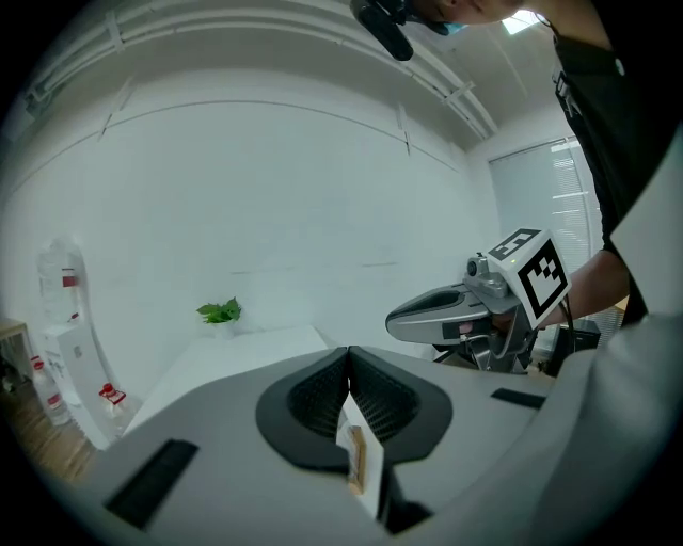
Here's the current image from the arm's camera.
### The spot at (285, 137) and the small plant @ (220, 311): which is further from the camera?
The spot at (285, 137)

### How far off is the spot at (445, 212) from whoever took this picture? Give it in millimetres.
1100 mm

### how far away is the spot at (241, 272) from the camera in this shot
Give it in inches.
25.2 in

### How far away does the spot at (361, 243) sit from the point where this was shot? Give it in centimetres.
84.2 cm

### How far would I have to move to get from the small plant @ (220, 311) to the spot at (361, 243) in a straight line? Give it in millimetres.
732 mm

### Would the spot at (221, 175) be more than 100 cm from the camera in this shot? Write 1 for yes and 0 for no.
0

